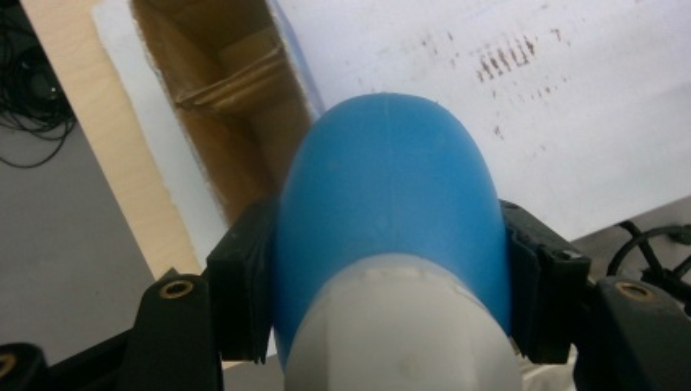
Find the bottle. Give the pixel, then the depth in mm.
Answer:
[391,188], 78 mm

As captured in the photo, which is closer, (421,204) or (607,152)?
(421,204)

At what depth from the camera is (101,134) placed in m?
0.484

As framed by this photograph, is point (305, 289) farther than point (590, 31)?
No

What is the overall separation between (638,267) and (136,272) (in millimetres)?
1639

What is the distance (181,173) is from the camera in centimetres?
46.7

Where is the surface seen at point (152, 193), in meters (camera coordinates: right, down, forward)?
(-0.266, -0.004, 0.483)

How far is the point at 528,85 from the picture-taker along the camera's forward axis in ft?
1.382

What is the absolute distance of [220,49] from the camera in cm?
43.0

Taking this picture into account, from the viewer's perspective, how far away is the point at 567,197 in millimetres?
433

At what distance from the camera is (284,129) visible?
443 millimetres

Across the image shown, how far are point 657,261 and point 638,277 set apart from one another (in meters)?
0.108

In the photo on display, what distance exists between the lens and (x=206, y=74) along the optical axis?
0.368 m

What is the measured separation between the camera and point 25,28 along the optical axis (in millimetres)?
1111

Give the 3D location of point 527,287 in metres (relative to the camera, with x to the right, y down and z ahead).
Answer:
(0.041, 0.021, 0.080)

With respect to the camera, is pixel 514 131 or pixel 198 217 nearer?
pixel 514 131

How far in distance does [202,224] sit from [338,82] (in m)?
0.257

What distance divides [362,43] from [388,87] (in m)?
0.061
